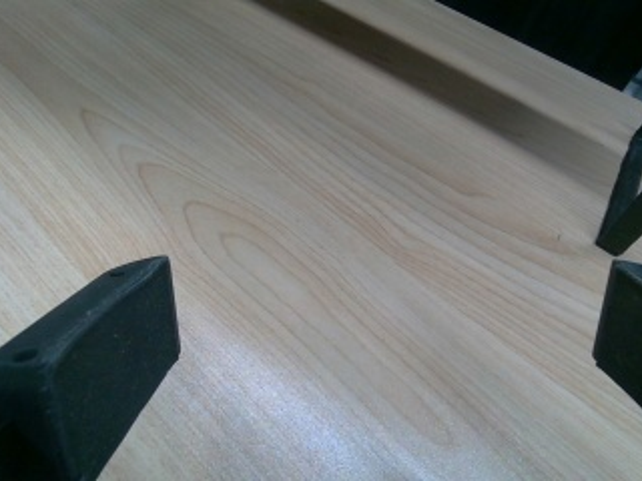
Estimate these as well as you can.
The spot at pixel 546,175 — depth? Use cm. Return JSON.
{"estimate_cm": 32.8}
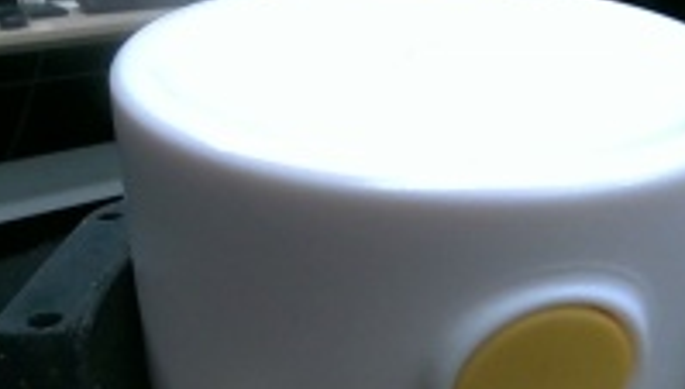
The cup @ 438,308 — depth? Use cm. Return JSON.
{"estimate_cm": 5.1}
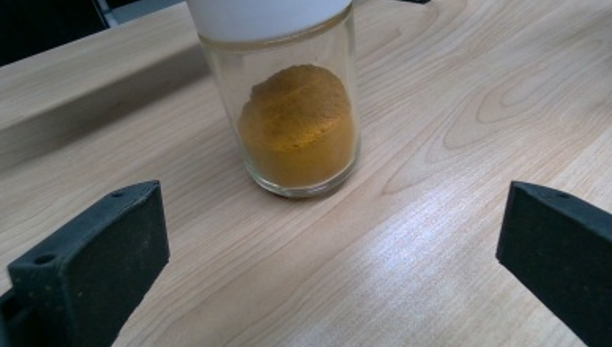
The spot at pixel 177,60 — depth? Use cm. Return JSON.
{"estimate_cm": 40.1}
